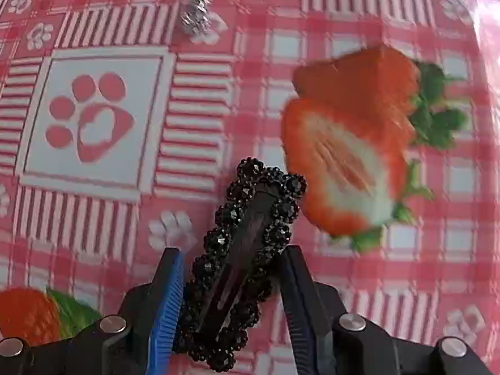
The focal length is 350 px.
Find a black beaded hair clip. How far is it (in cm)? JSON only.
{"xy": [225, 292], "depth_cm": 11.5}
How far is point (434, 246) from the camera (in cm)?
12.1
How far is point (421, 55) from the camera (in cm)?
13.6
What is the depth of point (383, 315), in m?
0.12
